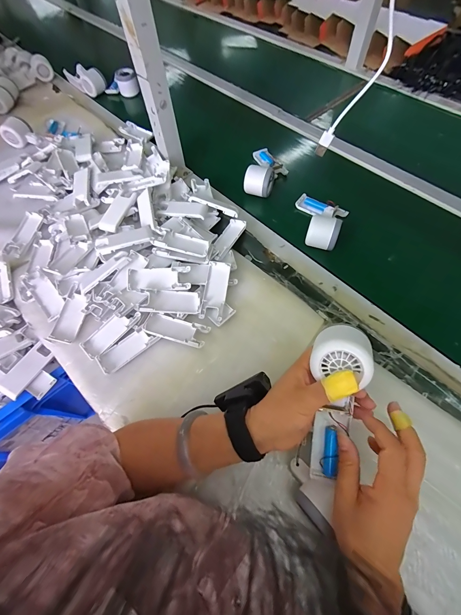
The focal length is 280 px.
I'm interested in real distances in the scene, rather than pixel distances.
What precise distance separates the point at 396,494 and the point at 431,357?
0.27 meters

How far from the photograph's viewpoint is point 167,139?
602 millimetres

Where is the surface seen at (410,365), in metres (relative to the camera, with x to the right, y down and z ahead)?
(0.276, 0.089, 0.427)

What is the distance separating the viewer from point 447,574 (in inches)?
12.54

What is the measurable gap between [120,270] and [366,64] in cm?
98.8

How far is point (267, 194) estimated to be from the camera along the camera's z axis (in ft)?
2.02

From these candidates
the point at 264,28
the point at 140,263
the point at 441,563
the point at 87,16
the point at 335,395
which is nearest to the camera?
the point at 335,395

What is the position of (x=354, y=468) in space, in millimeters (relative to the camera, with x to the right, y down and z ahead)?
(122, 159, 275)

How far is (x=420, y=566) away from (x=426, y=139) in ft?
2.92

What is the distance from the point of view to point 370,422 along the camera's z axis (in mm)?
283

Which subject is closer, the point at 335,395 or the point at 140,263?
the point at 335,395

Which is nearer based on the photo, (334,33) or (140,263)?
(140,263)

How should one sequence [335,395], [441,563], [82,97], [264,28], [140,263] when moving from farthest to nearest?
[264,28], [82,97], [140,263], [441,563], [335,395]

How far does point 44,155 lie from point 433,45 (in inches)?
45.43

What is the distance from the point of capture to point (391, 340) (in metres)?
0.45

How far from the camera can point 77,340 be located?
46.6 cm

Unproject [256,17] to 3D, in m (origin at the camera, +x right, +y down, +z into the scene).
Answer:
(0.102, -1.137, 1.095)

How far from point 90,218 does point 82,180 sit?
0.11 metres

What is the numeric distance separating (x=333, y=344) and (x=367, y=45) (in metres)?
1.01

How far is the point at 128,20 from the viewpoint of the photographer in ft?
1.45

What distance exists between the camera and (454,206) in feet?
1.96

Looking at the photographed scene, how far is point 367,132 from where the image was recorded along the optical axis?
0.78 metres

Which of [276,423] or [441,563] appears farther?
[441,563]
